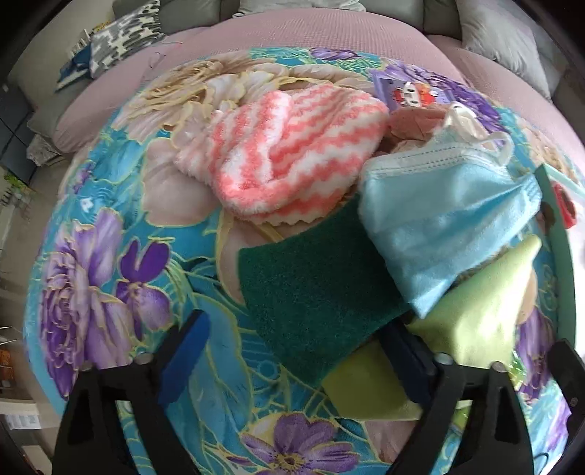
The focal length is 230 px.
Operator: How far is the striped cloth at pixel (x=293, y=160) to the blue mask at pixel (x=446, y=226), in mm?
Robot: 91 mm
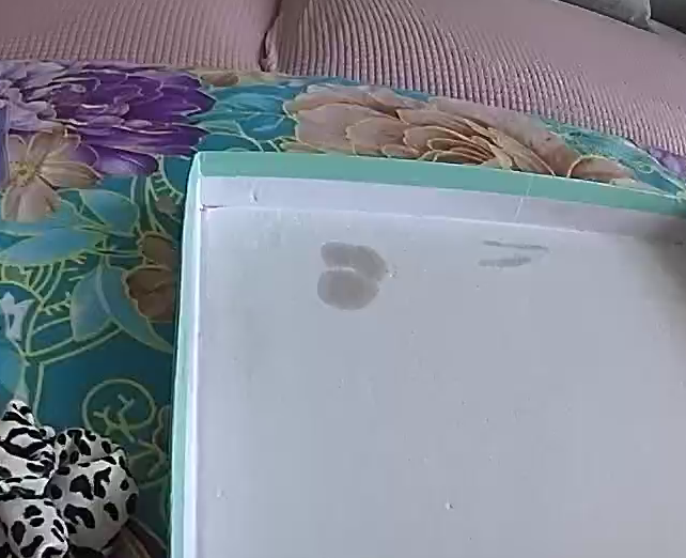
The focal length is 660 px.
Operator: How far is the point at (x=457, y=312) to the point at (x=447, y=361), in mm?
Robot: 30 mm
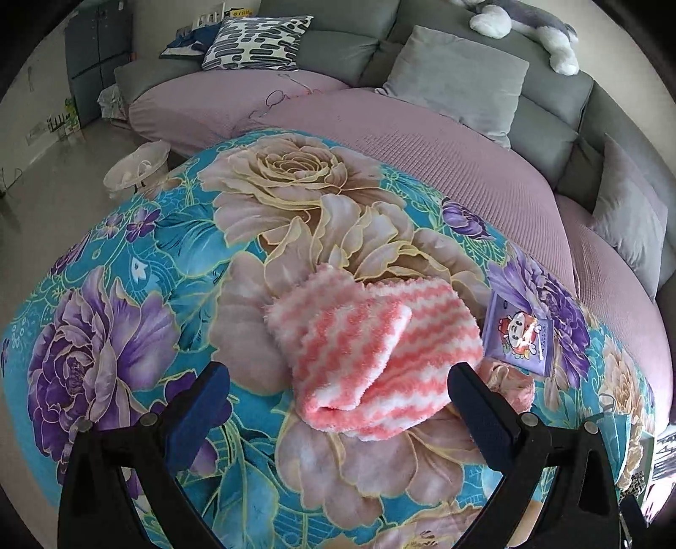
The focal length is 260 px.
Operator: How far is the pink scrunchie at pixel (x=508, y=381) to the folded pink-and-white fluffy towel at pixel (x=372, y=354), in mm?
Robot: 117 mm
